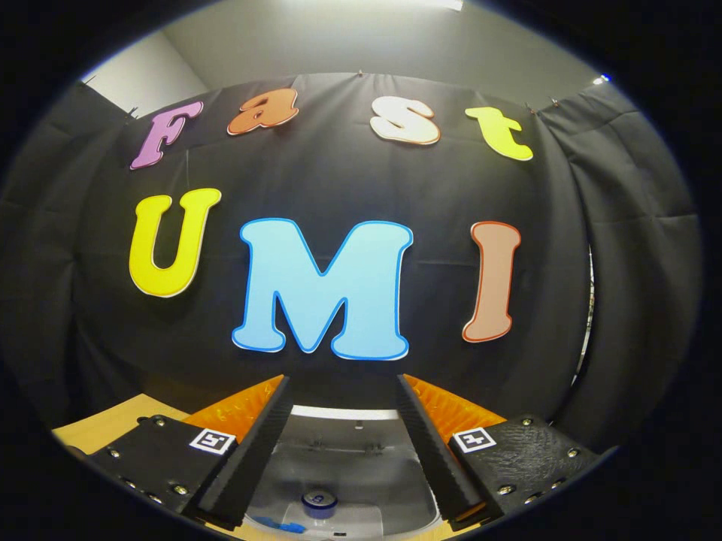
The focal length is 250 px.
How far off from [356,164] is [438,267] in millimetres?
295

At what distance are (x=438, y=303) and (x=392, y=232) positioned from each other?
17.4cm

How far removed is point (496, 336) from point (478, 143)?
21.39 inches

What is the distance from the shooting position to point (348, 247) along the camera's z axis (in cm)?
42.3

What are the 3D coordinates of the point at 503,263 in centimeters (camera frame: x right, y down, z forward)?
(30.5, -2.0, 44.7)

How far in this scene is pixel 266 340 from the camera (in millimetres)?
404

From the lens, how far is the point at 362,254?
1.381ft

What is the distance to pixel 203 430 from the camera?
5.7cm

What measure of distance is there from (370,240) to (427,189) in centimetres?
18.1

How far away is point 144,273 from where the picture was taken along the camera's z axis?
402 millimetres

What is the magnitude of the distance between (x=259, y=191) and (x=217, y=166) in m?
0.167

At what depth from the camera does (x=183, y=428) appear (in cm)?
5.2

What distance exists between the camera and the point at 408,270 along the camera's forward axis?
427mm

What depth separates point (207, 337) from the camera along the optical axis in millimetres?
414

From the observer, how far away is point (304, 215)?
0.440 meters

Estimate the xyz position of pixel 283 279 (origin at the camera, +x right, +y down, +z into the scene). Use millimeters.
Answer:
(-140, 17, 413)

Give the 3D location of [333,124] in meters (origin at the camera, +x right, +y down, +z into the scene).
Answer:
(-0.059, -0.408, 0.481)

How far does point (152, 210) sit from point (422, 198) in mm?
658
